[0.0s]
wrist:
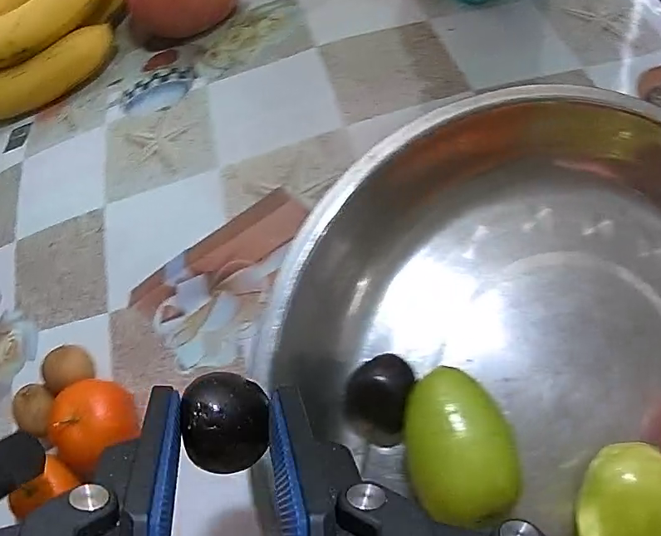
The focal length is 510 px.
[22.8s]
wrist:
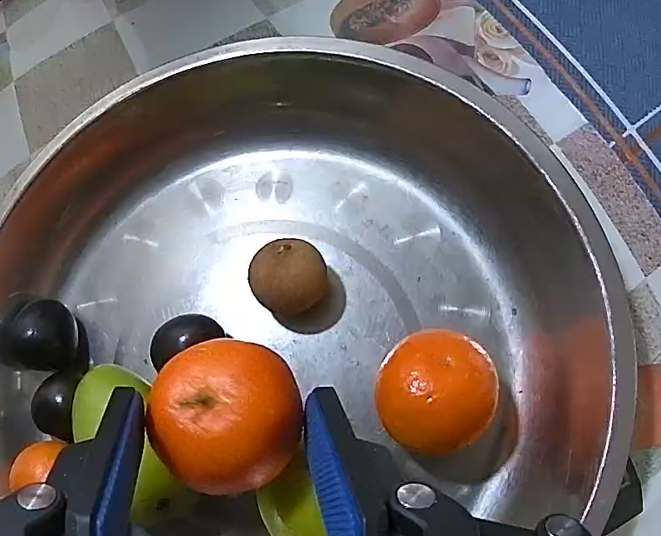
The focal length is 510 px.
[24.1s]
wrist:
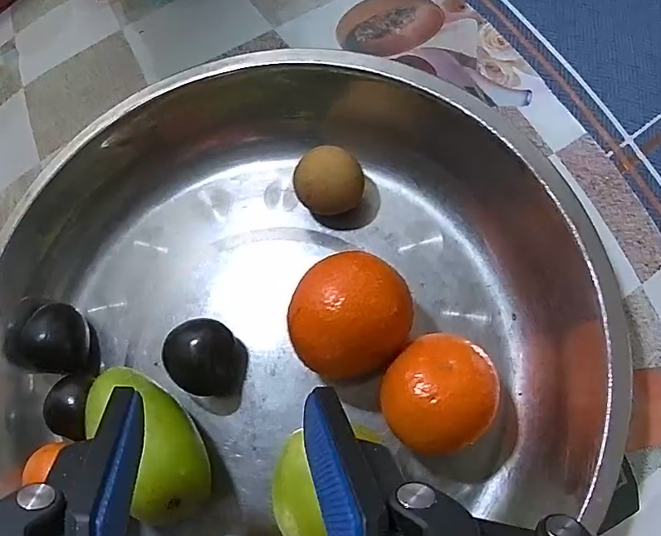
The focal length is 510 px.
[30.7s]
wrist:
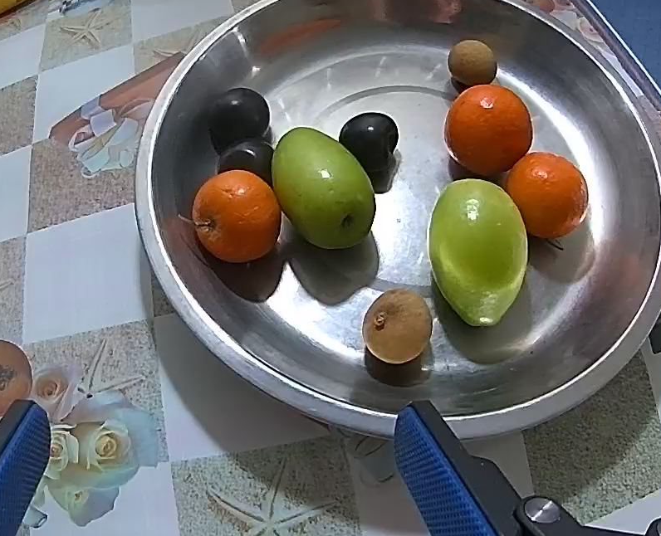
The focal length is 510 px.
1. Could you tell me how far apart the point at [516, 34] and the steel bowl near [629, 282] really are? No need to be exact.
140 mm
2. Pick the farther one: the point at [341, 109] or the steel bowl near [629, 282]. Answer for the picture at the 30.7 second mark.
The point at [341, 109]
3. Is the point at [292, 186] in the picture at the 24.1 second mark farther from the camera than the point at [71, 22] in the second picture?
Nope
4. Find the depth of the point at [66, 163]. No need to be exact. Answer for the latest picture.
241 mm
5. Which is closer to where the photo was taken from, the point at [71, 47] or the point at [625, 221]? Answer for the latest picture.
The point at [625, 221]
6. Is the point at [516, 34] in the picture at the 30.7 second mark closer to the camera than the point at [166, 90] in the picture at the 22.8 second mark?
Nope
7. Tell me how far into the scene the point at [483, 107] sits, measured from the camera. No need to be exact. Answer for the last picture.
200 mm
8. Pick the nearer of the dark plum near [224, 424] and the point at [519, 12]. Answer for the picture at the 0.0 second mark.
The dark plum near [224, 424]
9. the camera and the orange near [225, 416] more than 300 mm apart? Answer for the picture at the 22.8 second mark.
Nope
